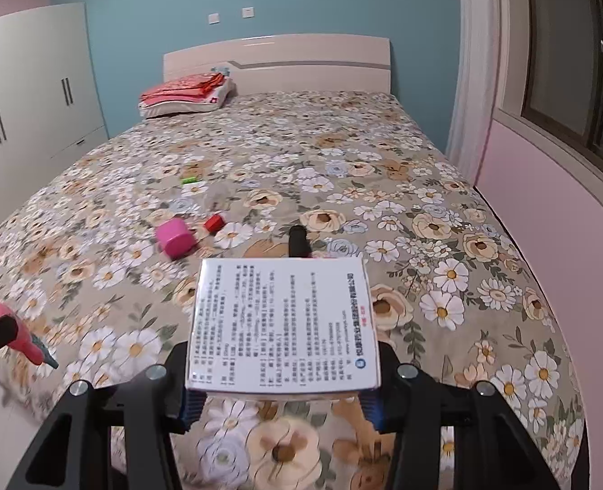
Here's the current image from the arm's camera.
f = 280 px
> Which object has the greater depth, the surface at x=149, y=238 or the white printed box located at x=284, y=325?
The surface at x=149, y=238.
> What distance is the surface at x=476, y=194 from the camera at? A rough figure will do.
Approximately 65 centimetres.
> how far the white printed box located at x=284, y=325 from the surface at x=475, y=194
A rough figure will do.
Approximately 77 centimetres.
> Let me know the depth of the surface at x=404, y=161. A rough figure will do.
Approximately 82 centimetres.
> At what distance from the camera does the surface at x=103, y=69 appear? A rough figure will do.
Approximately 174 centimetres.
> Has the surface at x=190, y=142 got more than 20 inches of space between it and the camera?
Yep.
